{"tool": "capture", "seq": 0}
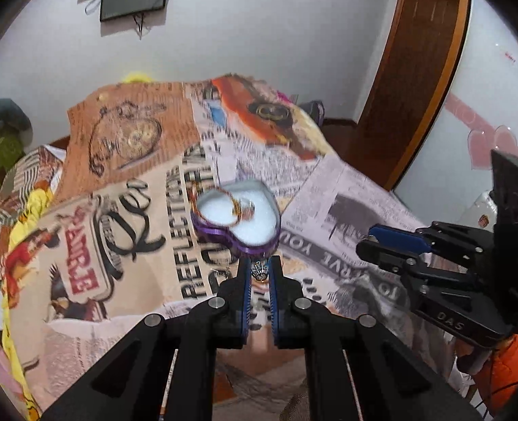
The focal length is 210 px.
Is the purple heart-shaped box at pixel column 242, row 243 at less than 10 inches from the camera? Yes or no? Yes.
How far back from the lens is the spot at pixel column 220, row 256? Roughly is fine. 9 inches.
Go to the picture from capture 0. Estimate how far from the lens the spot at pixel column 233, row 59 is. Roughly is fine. 45 inches.
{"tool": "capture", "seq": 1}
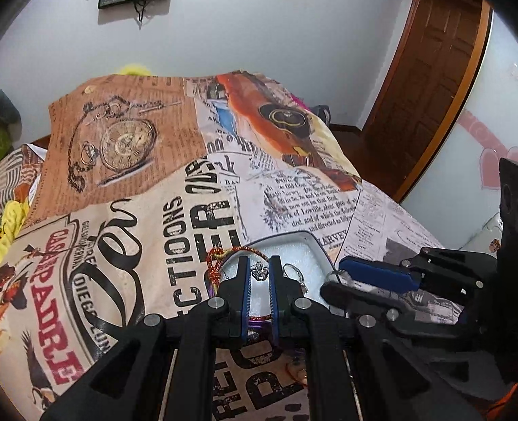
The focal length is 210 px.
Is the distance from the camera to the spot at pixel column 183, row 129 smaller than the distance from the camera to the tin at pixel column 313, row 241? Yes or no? No.
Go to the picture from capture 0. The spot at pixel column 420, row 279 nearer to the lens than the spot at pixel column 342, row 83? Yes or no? Yes.
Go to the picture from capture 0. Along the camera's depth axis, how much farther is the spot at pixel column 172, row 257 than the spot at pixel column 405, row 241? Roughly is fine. 2 inches.
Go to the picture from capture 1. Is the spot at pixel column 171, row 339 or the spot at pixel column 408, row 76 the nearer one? The spot at pixel column 171, row 339.
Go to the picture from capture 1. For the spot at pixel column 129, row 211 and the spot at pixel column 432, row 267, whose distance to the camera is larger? The spot at pixel column 129, row 211.
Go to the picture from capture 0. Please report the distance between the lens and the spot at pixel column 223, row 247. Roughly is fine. 9 inches.
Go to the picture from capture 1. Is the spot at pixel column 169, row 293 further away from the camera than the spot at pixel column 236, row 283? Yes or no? Yes.
